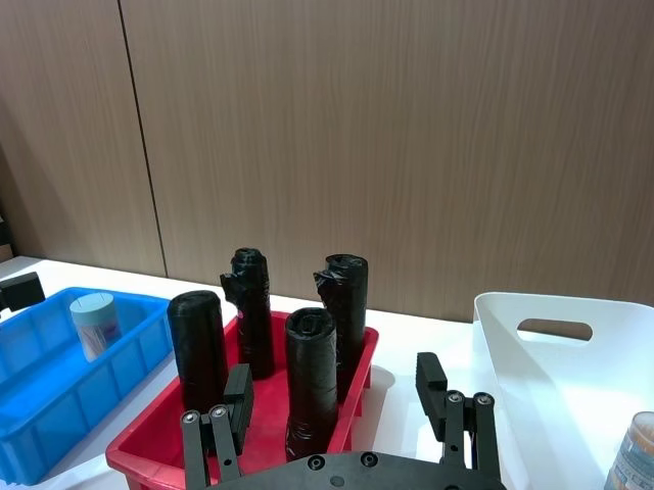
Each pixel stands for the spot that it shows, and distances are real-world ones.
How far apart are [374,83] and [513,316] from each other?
1.125 ft

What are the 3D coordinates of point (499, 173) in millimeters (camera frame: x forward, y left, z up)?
(525, -228, 95)

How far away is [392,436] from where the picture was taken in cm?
41.5

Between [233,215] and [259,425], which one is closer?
[259,425]

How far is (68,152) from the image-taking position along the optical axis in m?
0.733

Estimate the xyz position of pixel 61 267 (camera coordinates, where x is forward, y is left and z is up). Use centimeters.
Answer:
(81.1, 53.5, -4.6)

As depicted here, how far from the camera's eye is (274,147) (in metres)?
0.611

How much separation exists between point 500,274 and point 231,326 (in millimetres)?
377

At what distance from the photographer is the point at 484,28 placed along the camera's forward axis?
1.555 ft

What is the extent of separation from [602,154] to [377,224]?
0.966 feet

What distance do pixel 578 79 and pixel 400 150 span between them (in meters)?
0.221

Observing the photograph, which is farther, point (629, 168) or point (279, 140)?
point (279, 140)

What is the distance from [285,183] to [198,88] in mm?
197

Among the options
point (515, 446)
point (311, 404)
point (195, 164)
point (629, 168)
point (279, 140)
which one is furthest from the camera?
point (195, 164)

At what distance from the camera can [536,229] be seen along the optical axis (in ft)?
1.756

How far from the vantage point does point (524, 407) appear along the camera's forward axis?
445mm

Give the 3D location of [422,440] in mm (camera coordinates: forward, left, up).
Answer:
(410, -100, -200)

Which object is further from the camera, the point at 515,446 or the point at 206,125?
the point at 206,125

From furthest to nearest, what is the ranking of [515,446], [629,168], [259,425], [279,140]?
[279,140] > [629,168] > [259,425] > [515,446]

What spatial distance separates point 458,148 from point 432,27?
0.152 m

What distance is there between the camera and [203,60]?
1.959 feet

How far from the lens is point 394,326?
610 millimetres

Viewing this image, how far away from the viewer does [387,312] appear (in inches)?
25.57
